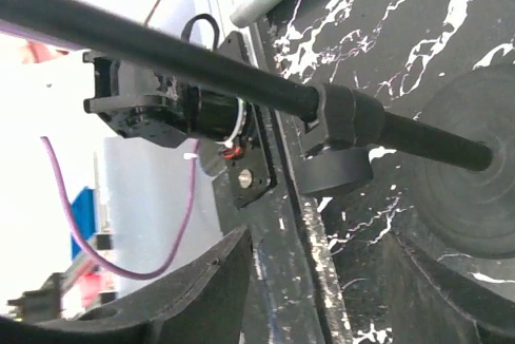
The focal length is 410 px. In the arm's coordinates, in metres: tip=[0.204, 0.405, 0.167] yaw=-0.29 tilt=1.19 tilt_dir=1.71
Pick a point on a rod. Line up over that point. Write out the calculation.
Rod: at (15, 1)
Spot straight below the gripper: (491, 239)
Gap right in the picture ≈ 0.000 m
Gap up in the picture ≈ 0.051 m
Picture right, in the arm's axes = (cos(yaw), sin(yaw)) = (cos(-0.29), sin(-0.29)) = (0.958, -0.286)
Picture up, in the arm's axes = (-sin(yaw), cos(yaw)) = (0.286, 0.958)
Move = gap right * picture right + gap up * picture up = 0.000 * (0.958, -0.286) + 0.051 * (0.286, 0.958) = (0.015, 0.049) m
Goal = tip + move = (0.204, 0.405) + (0.015, 0.049) = (0.219, 0.454) m
Distance to move = sqrt(0.015^2 + 0.049^2) = 0.051 m
Already lined up (within 0.02 m)? 0.051 >= 0.02, so no
